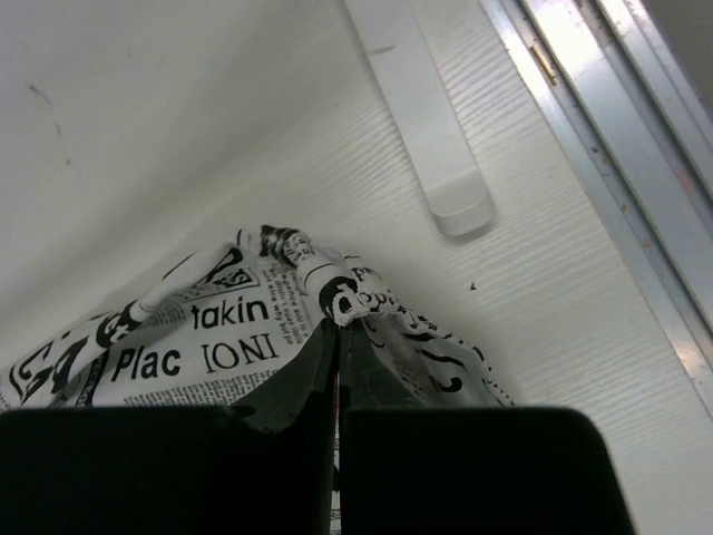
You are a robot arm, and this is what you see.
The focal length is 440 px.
Q1. Camera distance of the flat white bar, in centimetres? No need to be exact. Just the number.
A1. 22

Q2. What distance is the spot at pixel (35,320) from the camera at, in centimetres? No need to be exact. Just the number.
A2. 31

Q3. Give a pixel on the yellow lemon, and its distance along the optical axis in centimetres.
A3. no yellow lemon visible

Q4. The spot at pixel (125,89) is it farther from camera than the spot at pixel (524,234)? Return a boolean.
A4. true

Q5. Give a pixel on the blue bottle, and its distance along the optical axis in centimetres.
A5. blue bottle not found

Q6. Give me the range from the camera to the metal strip at (602,145). I need it in centimetres. No need to be exact. Just the number.
A6. 23

